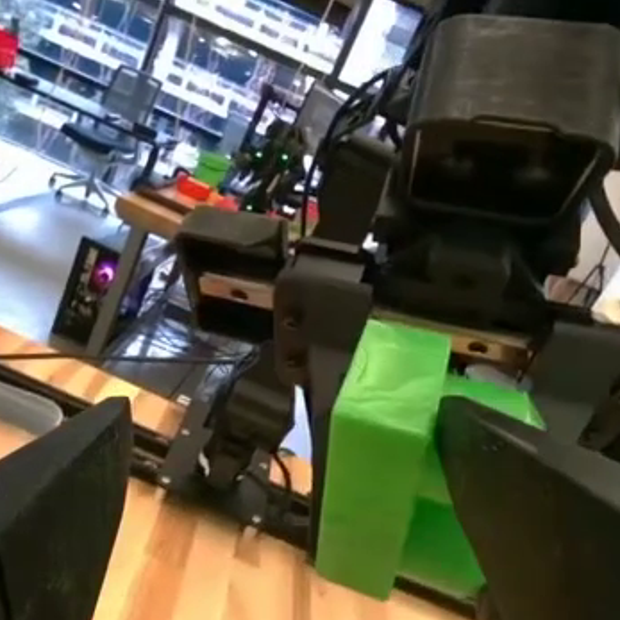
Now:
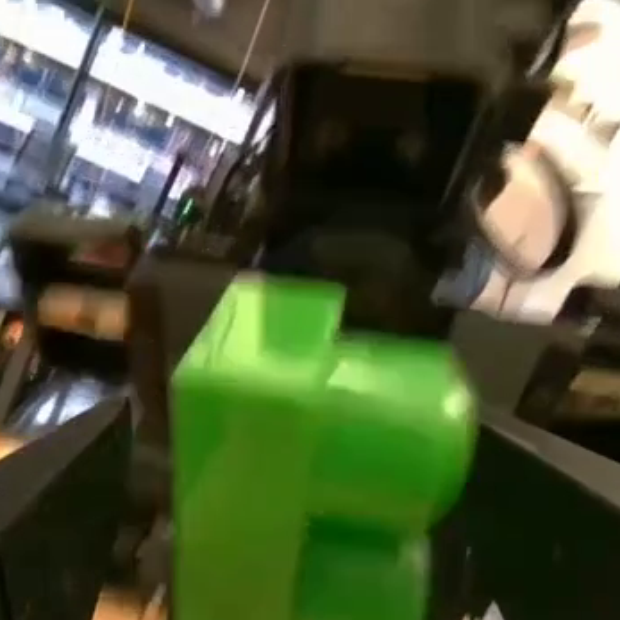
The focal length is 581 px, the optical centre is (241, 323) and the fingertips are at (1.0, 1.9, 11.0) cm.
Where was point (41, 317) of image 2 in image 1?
[201, 291]
